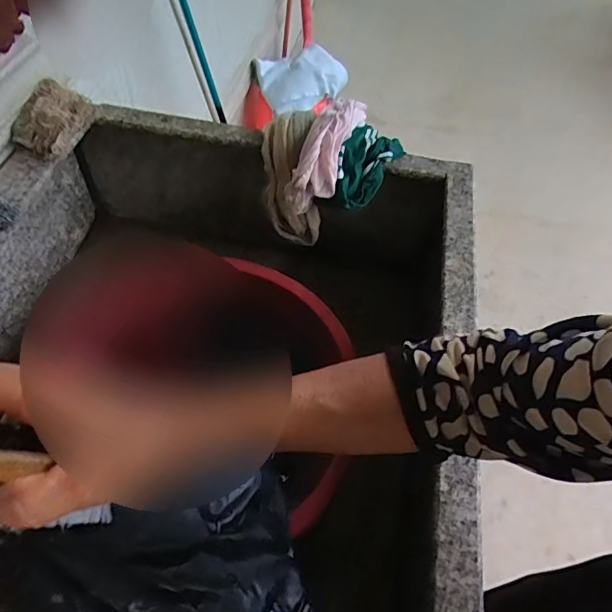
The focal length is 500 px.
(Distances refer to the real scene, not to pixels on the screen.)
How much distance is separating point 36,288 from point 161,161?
0.255 meters

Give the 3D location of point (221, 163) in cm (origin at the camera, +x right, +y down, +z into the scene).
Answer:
(-12.0, -20.3, 70.5)

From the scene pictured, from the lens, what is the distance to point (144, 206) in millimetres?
805

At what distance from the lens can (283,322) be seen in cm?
62.8

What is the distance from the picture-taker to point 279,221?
0.703m

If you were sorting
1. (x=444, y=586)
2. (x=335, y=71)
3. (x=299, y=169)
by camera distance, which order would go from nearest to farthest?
(x=444, y=586) < (x=299, y=169) < (x=335, y=71)

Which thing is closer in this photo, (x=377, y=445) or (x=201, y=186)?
(x=377, y=445)

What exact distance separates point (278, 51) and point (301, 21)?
6.40 inches

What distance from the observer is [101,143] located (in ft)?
2.347

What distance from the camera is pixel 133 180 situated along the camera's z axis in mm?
764

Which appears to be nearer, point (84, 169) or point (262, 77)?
point (84, 169)

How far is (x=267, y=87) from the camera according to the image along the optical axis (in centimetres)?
161.7

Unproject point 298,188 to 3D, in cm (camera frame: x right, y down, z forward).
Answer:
(-0.9, -14.7, 62.1)

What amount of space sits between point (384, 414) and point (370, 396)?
1.6cm

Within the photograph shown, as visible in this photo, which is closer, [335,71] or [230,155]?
[230,155]

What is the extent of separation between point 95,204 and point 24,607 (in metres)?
0.695

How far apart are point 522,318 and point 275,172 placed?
3.723ft

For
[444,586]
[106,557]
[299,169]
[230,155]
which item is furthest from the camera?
[230,155]

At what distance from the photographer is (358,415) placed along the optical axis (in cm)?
29.0

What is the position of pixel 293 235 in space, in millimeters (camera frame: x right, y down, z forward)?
(-17, -102, 719)

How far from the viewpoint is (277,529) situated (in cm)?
42.6

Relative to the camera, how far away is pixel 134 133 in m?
0.695

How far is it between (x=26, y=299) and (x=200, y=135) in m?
0.335
